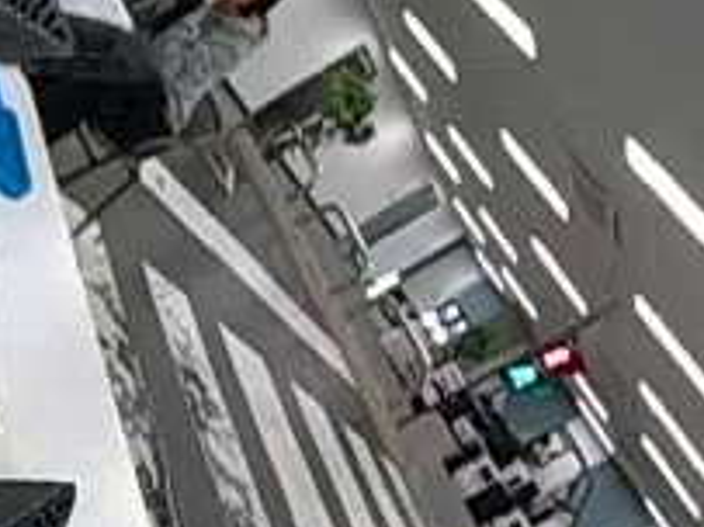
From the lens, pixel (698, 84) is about 367.6cm away.
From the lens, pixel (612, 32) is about 421.8cm away.
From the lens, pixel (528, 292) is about 816.1cm away.
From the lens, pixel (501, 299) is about 835.4cm away.
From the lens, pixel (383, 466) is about 611.5cm away.
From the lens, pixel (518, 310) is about 833.0cm away.
